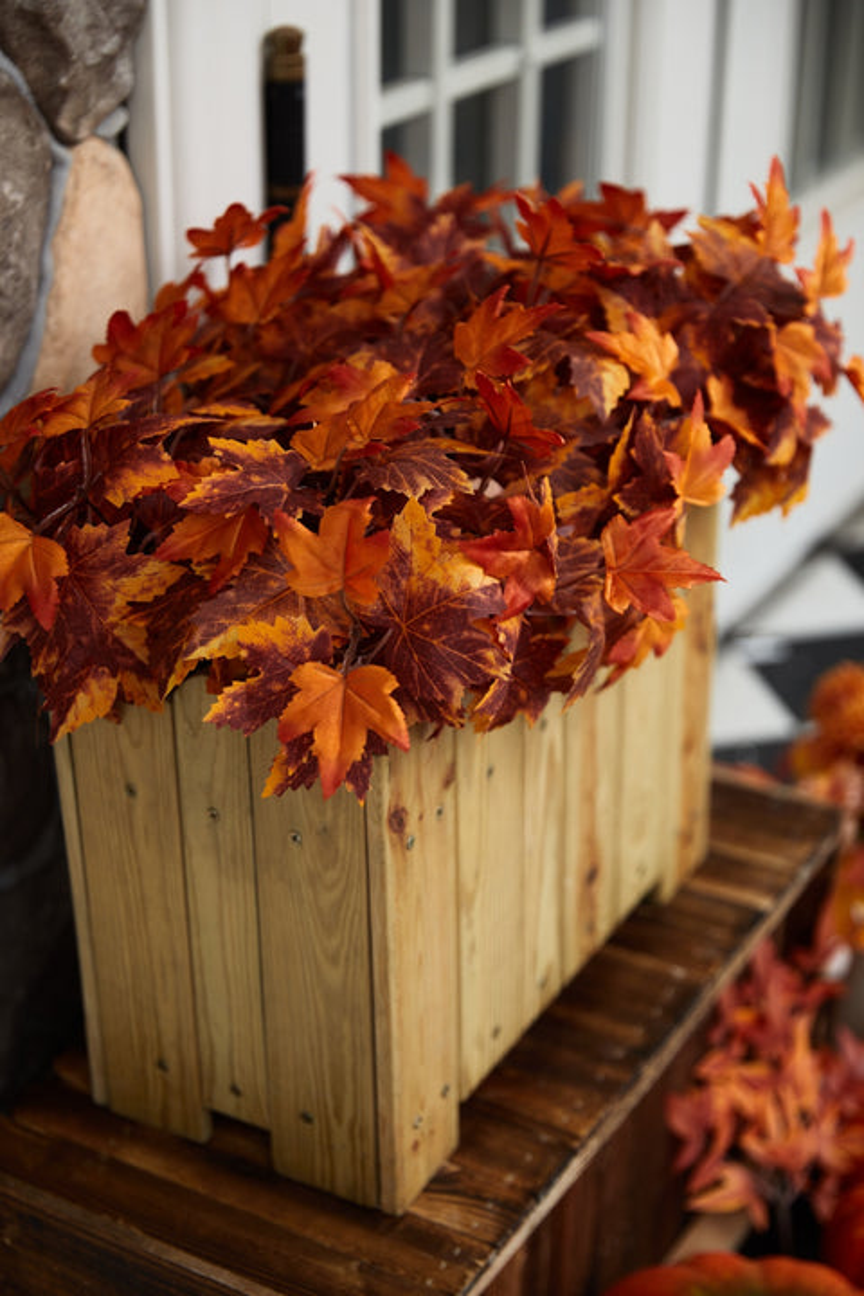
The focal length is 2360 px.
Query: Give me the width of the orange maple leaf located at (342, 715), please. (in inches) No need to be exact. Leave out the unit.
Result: 3
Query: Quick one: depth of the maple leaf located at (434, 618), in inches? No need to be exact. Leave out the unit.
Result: 54
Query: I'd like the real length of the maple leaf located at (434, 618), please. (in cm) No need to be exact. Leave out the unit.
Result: 13
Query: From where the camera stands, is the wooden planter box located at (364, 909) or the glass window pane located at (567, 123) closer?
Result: wooden planter box
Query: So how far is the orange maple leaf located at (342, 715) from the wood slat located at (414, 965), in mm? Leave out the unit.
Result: 258
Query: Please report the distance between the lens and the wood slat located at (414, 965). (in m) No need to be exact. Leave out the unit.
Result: 1.53
